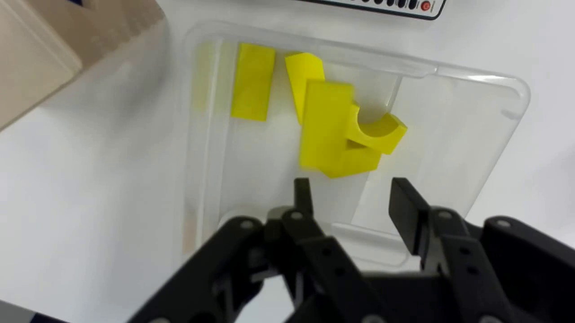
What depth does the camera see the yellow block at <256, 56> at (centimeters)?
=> 25.2
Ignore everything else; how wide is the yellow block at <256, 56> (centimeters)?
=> 2.8
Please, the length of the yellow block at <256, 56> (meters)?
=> 0.059
